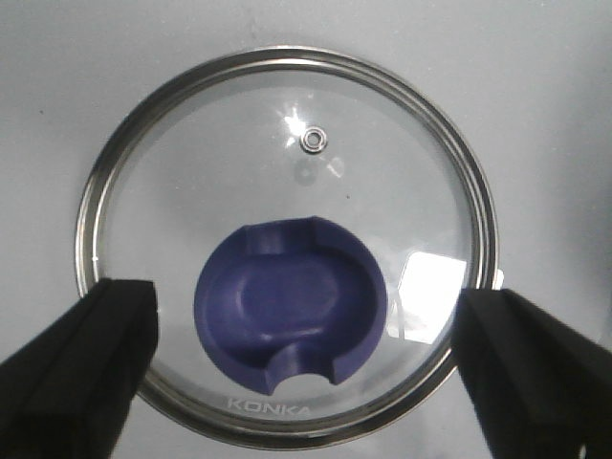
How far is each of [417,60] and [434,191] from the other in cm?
5.5

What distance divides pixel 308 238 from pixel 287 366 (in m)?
0.045

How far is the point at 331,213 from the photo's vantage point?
0.202m

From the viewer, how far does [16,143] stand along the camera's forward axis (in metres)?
0.192

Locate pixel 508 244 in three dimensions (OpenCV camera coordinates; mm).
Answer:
(90, 16, 210)

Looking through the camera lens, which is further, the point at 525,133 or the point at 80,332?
the point at 525,133

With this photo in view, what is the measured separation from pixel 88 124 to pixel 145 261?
6.1 centimetres

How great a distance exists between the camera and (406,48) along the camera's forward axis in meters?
0.192

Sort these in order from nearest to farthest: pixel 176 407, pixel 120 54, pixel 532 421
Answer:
pixel 532 421 → pixel 120 54 → pixel 176 407

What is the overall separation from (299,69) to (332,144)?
0.033m

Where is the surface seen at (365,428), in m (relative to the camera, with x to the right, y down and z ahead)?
(0.027, 0.101, 0.216)

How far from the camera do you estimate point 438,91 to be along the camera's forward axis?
196mm

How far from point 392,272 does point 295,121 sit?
7.8 cm

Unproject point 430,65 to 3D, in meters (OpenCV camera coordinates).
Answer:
(0.051, -0.059, 0.194)

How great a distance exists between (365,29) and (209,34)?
62 millimetres

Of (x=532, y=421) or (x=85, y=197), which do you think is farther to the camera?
(x=85, y=197)

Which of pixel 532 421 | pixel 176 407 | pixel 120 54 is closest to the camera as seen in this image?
pixel 532 421

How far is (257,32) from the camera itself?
18.8cm

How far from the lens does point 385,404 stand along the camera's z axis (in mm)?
218

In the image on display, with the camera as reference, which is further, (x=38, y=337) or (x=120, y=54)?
(x=120, y=54)

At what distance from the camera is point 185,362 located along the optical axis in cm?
21.3

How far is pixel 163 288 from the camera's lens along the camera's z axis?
206mm

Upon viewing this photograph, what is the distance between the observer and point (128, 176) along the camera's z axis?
0.196 m
